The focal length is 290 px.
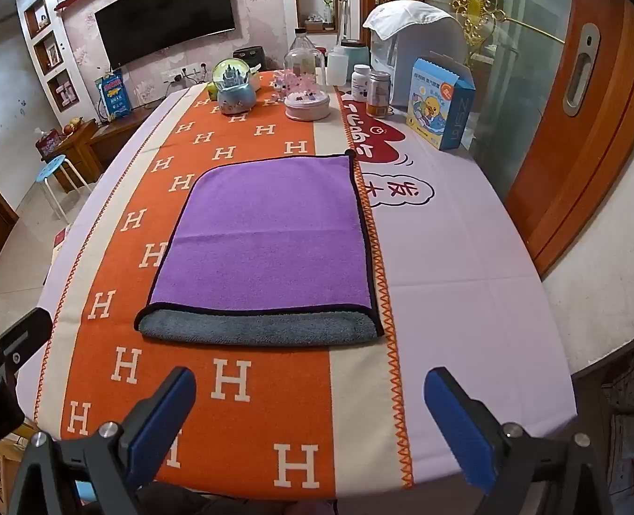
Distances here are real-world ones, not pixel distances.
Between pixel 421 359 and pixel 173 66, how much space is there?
257.4 cm

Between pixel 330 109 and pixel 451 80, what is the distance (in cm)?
32.0

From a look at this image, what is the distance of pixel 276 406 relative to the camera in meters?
0.26

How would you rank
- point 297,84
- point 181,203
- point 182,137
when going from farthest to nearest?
point 182,137 → point 297,84 → point 181,203

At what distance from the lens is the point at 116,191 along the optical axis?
511 mm

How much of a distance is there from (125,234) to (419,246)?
484 mm

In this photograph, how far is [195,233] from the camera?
40.5 centimetres

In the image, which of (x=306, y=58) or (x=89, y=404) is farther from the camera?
(x=306, y=58)

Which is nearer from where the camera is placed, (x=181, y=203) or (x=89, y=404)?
(x=89, y=404)

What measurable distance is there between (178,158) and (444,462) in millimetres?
699

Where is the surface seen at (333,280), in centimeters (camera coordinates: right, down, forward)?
(2.0, 2.8, 34.6)

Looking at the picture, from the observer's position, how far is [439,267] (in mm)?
360

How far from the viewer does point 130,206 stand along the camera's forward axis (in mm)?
470

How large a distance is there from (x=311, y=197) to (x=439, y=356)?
0.954ft

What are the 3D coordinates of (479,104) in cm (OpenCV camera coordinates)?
(46.0, -45.0, 63.8)

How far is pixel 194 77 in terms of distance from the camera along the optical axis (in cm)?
185.1

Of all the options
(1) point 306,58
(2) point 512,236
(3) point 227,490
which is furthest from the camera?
(1) point 306,58

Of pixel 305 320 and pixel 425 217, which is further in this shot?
pixel 425 217

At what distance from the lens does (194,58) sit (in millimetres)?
1725

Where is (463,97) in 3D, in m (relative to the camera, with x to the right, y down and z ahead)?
(0.282, -0.317, 0.438)

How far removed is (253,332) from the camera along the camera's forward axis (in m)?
0.30

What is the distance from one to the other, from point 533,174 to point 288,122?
0.52 m

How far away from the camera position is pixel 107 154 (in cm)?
188.1
